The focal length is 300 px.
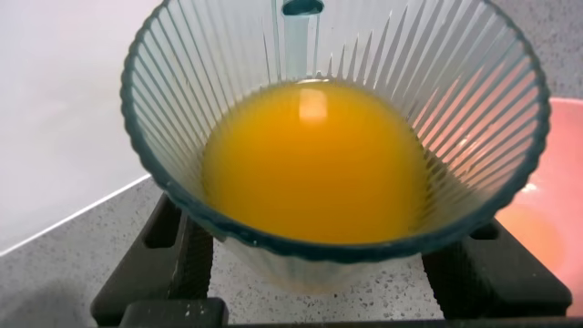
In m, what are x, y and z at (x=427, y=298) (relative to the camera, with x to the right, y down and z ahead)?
(0.103, 0.099, 0.212)

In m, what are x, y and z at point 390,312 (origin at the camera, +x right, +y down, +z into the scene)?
(0.077, 0.110, 0.215)

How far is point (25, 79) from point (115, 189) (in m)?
0.158

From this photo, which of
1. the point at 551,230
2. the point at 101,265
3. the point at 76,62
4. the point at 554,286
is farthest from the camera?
the point at 101,265

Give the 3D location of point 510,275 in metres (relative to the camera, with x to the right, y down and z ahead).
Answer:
(0.052, 0.026, 0.067)

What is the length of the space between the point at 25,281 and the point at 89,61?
0.900ft

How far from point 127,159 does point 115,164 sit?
1.4 cm

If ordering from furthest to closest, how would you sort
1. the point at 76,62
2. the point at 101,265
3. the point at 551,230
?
the point at 101,265 → the point at 76,62 → the point at 551,230

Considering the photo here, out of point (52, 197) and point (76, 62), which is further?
point (52, 197)

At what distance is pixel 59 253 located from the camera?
1.117 feet

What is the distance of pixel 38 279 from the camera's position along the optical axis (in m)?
0.331

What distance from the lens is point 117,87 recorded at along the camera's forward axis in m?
0.269

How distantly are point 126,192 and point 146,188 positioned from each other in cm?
3.0

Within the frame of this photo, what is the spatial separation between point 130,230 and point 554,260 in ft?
1.238

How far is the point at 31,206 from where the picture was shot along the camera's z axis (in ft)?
1.087

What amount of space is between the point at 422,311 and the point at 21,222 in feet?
1.417

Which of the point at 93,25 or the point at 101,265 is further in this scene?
the point at 101,265

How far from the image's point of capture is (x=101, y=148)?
1.015ft

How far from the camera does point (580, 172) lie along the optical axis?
19.1 centimetres

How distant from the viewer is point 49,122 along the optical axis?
26.9cm

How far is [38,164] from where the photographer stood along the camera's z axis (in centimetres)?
29.6

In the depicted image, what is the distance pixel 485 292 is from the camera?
67 millimetres

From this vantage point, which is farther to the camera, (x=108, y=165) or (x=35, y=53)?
(x=108, y=165)
